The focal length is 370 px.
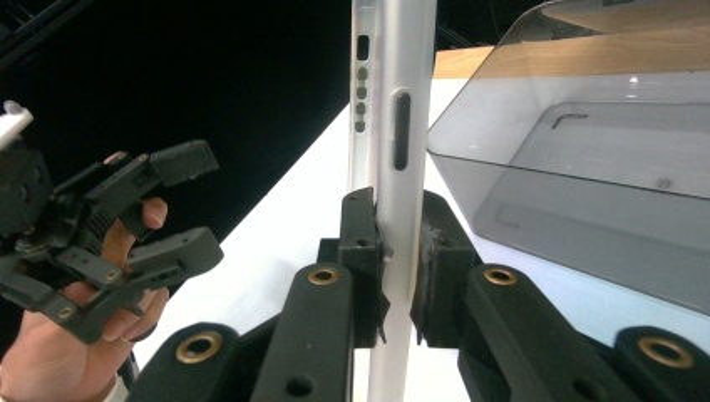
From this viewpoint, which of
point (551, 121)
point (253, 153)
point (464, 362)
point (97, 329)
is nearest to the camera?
point (464, 362)

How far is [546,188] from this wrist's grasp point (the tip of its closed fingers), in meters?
0.12

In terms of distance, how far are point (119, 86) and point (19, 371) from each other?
80.9 centimetres

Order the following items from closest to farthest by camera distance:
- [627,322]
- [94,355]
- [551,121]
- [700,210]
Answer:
[700,210] < [627,322] < [94,355] < [551,121]

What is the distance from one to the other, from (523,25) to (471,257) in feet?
0.94

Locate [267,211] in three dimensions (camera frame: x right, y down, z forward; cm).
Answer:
(-11.9, 1.6, 49.9)

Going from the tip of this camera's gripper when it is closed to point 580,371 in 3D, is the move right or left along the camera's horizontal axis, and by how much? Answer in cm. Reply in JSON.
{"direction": "right", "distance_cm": 2.3}

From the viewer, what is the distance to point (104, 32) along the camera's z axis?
80.1cm

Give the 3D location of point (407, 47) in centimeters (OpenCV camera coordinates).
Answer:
(1.1, -3.0, 7.2)

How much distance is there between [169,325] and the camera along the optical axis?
1.446ft

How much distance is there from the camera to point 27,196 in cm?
20.0

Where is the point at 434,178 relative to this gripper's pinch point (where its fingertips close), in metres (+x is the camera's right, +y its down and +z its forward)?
(0.073, -0.029, 0.258)

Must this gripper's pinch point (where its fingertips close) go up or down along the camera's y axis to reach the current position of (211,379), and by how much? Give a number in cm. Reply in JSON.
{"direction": "down", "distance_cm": 1.9}

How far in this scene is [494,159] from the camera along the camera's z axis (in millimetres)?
316

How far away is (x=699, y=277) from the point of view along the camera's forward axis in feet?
0.57

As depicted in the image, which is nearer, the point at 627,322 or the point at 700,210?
the point at 700,210

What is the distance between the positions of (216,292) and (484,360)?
1.382ft

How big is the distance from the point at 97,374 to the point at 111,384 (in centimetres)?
1.8

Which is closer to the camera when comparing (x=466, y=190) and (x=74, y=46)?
(x=466, y=190)

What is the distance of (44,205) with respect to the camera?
8.36 inches

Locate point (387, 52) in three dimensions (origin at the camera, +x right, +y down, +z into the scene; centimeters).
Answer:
(0.7, -3.0, 7.3)

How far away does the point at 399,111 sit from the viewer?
0.07m

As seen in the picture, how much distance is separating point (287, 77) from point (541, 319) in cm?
112.2

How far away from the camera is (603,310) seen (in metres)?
0.22

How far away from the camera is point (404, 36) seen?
0.07m

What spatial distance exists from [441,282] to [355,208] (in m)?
0.03
